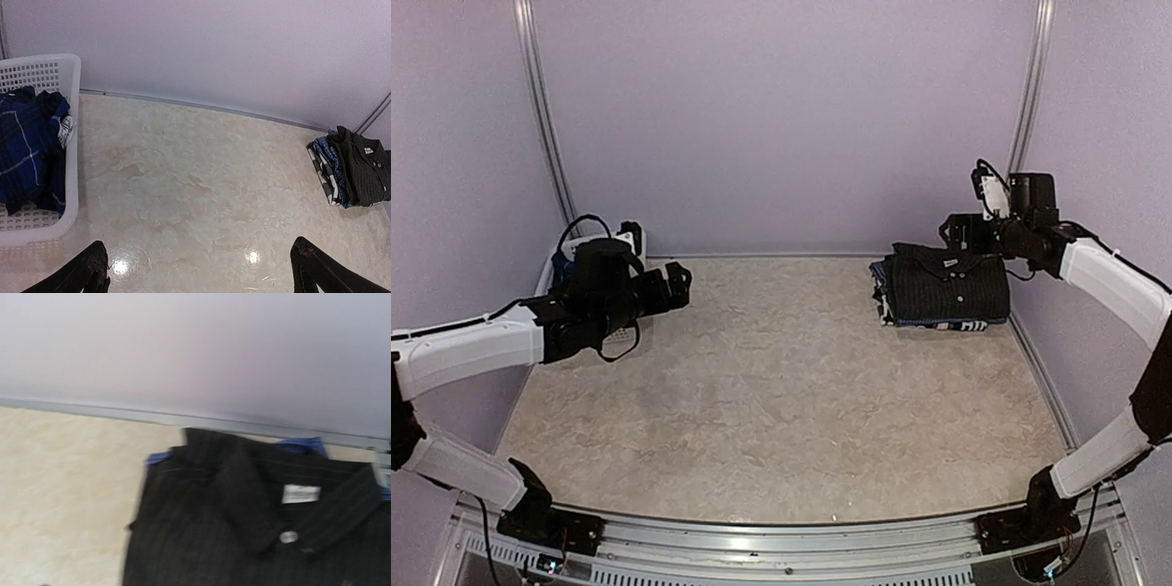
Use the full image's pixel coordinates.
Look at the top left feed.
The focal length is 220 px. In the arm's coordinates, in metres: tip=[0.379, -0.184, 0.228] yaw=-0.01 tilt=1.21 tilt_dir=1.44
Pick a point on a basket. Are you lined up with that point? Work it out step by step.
Basket: at (42, 64)
Where the gripper would land if lowered straight down: (150, 286)
Gap right in the picture ≈ -0.275 m
Gap up in the picture ≈ 0.316 m
Picture right, in the arm's axes = (cos(yaw), sin(yaw)) = (cos(-0.01), sin(-0.01)) = (1.000, -0.010)
Picture up, in the arm's axes = (-sin(yaw), cos(yaw)) = (0.010, 1.000)
Move = gap right × picture right + gap up × picture up = -0.275 × (1.000, -0.010) + 0.316 × (0.010, 1.000) = (-0.272, 0.319) m
Target = tip + move = (0.379, -0.184) + (-0.272, 0.319) = (0.107, 0.135) m
Length of the move = √((-0.272)² + 0.319²) = 0.419 m
Lined up (within 0.02 m)? 0.419 ≥ 0.02, so no
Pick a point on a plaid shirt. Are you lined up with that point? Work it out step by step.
Plaid shirt: at (24, 159)
Where the gripper would land if lowered straight down: (150, 286)
Gap right in the picture ≈ -0.197 m
Gap up in the picture ≈ 0.116 m
Picture right, in the arm's axes = (cos(yaw), sin(yaw)) = (cos(-0.01), sin(-0.01)) = (1.000, -0.010)
Picture up, in the arm's axes = (-sin(yaw), cos(yaw)) = (0.010, 1.000)
Move = gap right × picture right + gap up × picture up = -0.197 × (1.000, -0.010) + 0.116 × (0.010, 1.000) = (-0.196, 0.118) m
Target = tip + move = (0.379, -0.184) + (-0.196, 0.118) = (0.183, -0.066) m
Length of the move = √((-0.196)² + 0.118²) = 0.229 m
Lined up (within 0.02 m)? 0.229 ≥ 0.02, so no
